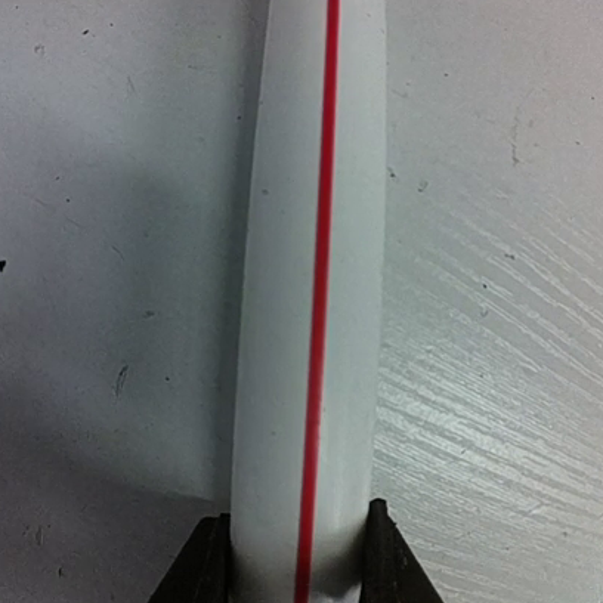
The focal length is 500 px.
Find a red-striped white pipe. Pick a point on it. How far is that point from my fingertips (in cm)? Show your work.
Where the fingertips would meet: at (300, 533), depth ≈ 9.4 cm
Red-striped white pipe: at (309, 333), depth ≈ 9.4 cm
Ahead = object depth − fingertip depth = 9.4 − 9.4 = 0.0 cm
Right of the fingertips ≈ 0.2 cm
Down from the fingertips ≈ -4.2 cm
Total distance = √(ahead² + right² + down²) = √(0.0² + 0.2² + (-4.2)²) = 4.2 cm
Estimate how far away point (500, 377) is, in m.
0.10
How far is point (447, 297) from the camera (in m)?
0.10
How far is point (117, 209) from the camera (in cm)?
10.3
